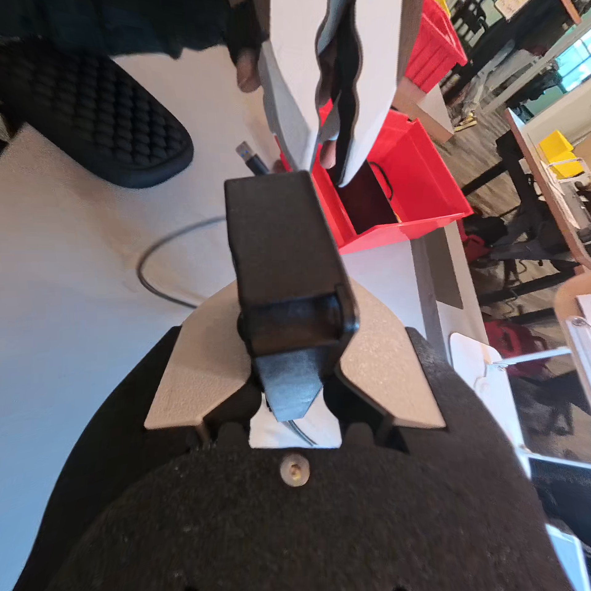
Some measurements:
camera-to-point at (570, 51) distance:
370.4 centimeters
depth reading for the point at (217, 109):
37.1 centimeters
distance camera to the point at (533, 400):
176.7 centimeters
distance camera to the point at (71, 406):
19.0 centimeters
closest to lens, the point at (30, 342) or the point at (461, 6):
The point at (30, 342)
